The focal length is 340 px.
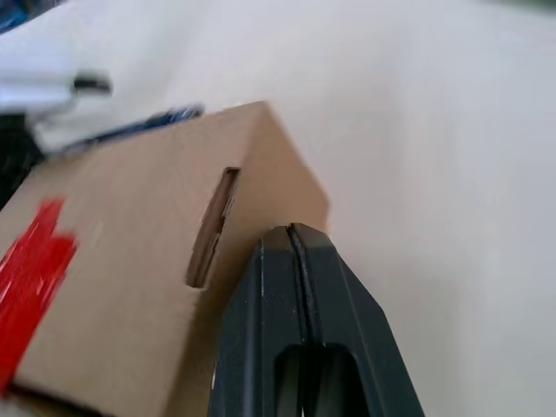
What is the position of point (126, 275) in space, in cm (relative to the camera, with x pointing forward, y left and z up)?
(8.9, 3.9, -1.8)

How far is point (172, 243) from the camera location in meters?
0.087

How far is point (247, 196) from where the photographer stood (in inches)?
3.58

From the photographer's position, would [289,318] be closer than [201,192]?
Yes

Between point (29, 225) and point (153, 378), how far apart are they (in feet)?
0.328

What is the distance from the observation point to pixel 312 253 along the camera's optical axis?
0.074 meters

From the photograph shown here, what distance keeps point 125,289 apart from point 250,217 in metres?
0.037

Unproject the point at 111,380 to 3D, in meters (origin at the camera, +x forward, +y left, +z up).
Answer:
(0.074, 0.036, -0.038)

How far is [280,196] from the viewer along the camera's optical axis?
105 millimetres

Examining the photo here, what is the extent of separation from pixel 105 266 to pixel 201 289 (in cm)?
3.7

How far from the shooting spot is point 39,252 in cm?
11.9

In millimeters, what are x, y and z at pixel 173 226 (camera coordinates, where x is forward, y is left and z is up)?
(90, 27, -5)

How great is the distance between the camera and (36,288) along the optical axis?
0.353ft

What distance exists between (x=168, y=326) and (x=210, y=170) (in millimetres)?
42

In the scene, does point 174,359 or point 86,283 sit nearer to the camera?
point 174,359

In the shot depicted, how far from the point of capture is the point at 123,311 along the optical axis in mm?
83

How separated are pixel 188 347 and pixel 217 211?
0.034 meters

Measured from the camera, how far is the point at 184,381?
70 millimetres

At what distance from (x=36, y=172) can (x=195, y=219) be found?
12.5 centimetres

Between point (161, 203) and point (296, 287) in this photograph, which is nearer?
point (296, 287)

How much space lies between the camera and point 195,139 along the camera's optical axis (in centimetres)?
10.9
